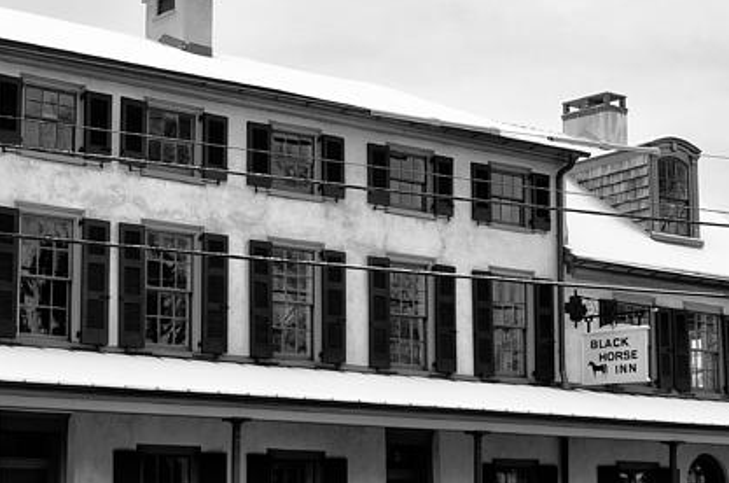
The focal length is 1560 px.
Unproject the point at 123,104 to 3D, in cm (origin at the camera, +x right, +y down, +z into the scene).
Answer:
(-351, -200, 2269)

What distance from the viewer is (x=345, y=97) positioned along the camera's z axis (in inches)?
1054

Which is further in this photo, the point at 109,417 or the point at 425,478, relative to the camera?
the point at 425,478

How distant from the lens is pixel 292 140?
24772 millimetres

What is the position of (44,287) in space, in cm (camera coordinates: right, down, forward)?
(-443, 64, 2143)

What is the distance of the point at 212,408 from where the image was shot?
788 inches

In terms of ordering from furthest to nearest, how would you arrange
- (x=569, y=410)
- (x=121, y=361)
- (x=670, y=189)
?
(x=670, y=189), (x=569, y=410), (x=121, y=361)

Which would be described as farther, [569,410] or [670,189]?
[670,189]

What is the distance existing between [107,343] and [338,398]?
3331mm

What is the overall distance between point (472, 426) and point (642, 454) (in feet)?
20.5

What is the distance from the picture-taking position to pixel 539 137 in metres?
27.6

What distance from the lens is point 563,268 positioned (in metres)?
28.0

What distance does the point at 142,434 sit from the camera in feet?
71.2

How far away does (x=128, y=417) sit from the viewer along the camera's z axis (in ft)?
70.6

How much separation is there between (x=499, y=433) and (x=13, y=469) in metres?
7.97

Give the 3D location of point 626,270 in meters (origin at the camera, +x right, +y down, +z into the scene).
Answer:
(4.78, 0.54, 28.84)

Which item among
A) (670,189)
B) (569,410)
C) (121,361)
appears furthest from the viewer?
(670,189)

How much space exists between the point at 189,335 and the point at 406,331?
14.4 feet

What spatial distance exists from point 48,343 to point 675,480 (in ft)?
34.7

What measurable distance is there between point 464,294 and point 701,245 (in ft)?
27.1

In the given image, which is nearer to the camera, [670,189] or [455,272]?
[455,272]

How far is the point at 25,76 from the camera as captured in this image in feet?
71.2

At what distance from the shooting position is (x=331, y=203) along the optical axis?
24974 mm
